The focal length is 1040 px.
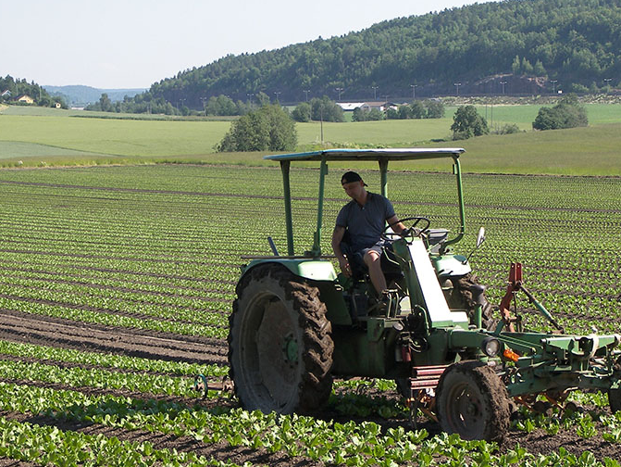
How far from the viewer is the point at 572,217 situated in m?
42.0

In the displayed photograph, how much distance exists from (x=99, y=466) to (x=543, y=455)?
12.3ft

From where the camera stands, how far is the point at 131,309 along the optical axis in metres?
21.2

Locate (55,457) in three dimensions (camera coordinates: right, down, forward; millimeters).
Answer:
(-2223, 1945, 8967)

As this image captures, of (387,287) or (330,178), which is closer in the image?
(387,287)

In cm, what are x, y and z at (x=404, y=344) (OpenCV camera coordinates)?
(89, 105, 979)

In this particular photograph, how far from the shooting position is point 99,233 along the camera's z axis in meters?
39.8

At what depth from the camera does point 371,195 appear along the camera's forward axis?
1032 centimetres

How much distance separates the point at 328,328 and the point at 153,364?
5909mm

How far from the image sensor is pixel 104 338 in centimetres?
1811

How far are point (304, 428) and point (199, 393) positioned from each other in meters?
3.11

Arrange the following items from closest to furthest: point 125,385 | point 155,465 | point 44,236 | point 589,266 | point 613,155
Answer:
point 155,465 → point 125,385 → point 589,266 → point 44,236 → point 613,155

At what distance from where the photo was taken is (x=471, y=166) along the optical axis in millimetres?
72972

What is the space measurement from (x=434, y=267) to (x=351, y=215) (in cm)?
97

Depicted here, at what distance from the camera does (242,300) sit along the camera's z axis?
11.1 m

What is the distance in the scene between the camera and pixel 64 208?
51.8m

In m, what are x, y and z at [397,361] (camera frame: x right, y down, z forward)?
(0.83, 1.22, 9.86)

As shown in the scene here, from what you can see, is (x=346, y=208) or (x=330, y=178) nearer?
(x=346, y=208)

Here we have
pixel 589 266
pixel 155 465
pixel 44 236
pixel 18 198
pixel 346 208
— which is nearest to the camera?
pixel 155 465

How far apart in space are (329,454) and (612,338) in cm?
274

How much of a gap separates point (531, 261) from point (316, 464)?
19906 millimetres

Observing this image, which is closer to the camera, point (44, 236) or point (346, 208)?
point (346, 208)

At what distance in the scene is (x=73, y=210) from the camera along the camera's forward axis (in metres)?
50.5
